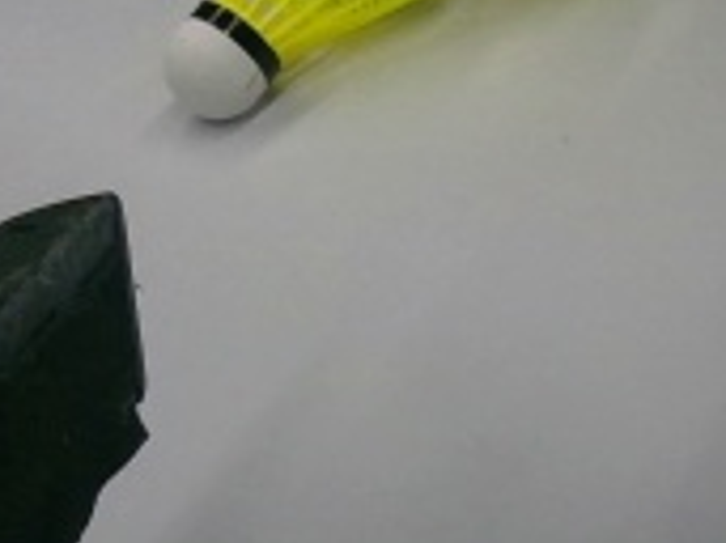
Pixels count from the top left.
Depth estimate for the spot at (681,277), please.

18.1 centimeters, roughly.

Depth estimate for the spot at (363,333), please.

18.8 centimeters, roughly.

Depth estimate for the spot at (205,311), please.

20.1 centimeters, roughly.

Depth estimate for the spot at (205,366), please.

19.0 centimeters, roughly.

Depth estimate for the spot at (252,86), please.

24.2 centimeters, roughly.

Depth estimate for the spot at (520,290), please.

18.7 centimeters, roughly.

